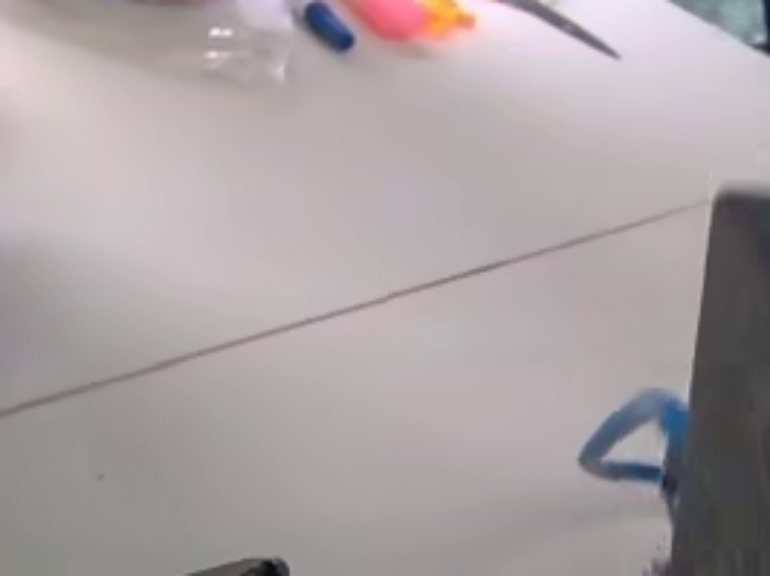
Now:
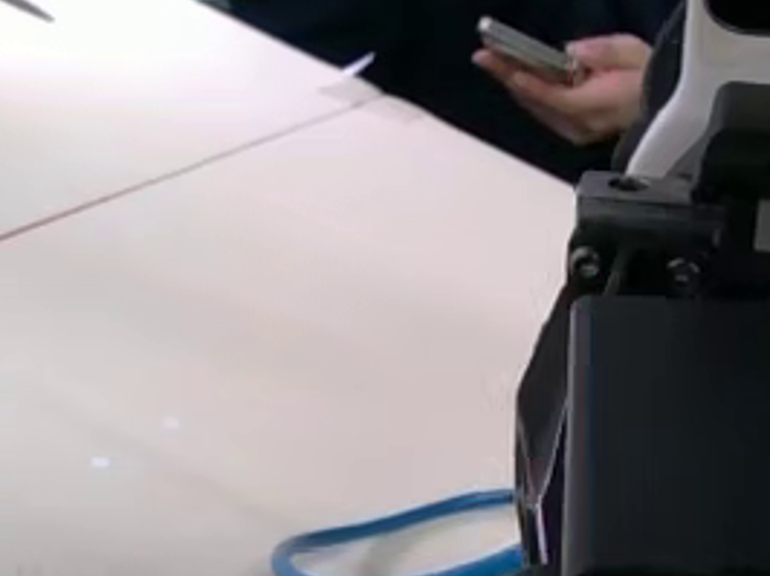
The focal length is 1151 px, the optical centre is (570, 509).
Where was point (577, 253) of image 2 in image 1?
moved
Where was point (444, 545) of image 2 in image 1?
out of view
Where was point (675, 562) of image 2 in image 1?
on the gripper
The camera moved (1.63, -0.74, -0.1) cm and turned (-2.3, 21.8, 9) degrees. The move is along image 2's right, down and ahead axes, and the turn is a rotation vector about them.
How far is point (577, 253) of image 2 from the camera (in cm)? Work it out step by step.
Same point in image 1: it moved, so can't triangulate
Depth by eye ≈ 14.7 cm
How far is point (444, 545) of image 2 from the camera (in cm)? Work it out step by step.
Same point in image 1: out of view, so can't triangulate
Depth by eye ≈ 34.8 cm
